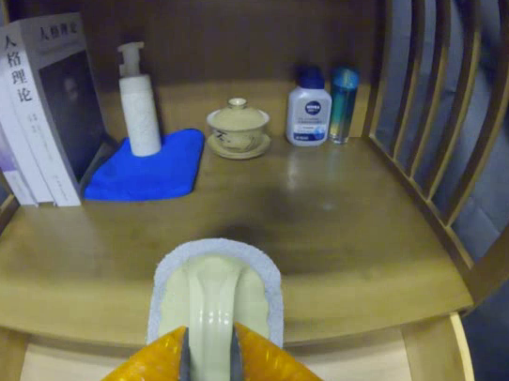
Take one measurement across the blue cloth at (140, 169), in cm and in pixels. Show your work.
Real size ≈ 14.1 cm
Edge pixels: (92, 178), (199, 160)
Size in the image = √((199 - 92)² + (178 - 160)²) = 109 px
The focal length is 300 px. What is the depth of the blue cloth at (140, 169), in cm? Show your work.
Depth = focal length × real size / size in the image = 300 × 14.1 / 109 = 38.8 cm
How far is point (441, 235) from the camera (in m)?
0.26
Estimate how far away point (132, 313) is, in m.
0.23
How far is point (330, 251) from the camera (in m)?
0.27
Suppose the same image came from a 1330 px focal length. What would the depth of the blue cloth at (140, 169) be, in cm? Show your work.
Depth = focal length × real size / size in the image = 1330 × 14.1 / 109 = 172.0 cm
